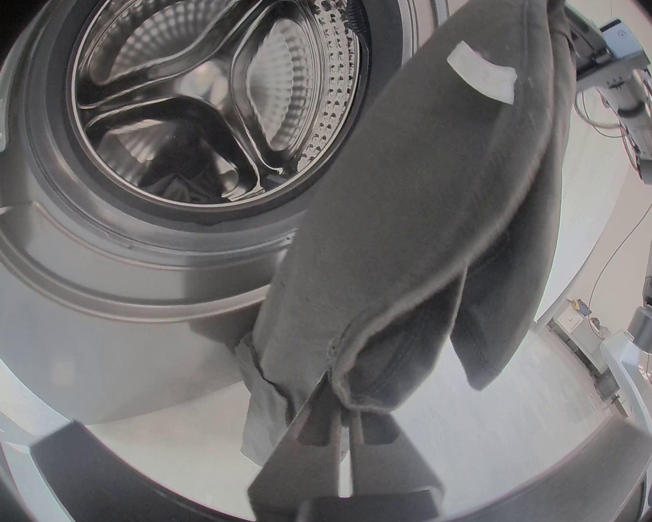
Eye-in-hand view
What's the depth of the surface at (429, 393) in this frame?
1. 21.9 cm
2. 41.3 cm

2. 41.3 cm

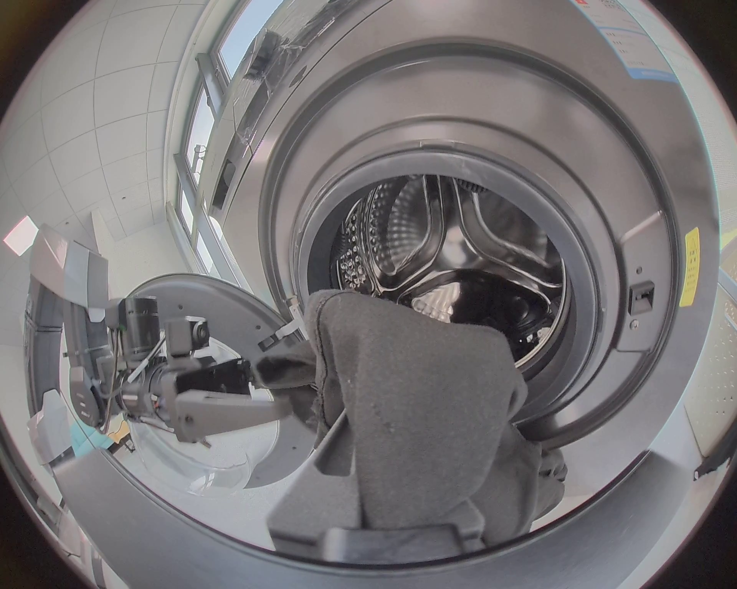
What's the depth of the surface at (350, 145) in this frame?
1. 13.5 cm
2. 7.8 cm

1. 13.5 cm

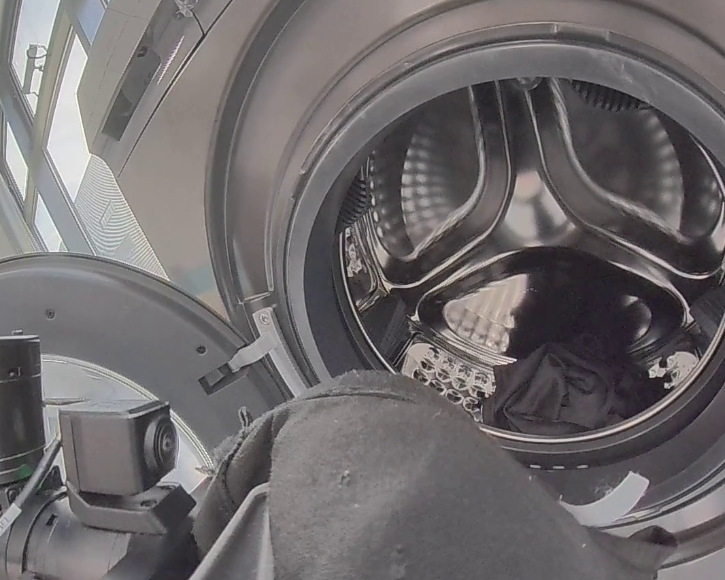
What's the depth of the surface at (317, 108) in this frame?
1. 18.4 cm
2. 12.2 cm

1. 18.4 cm

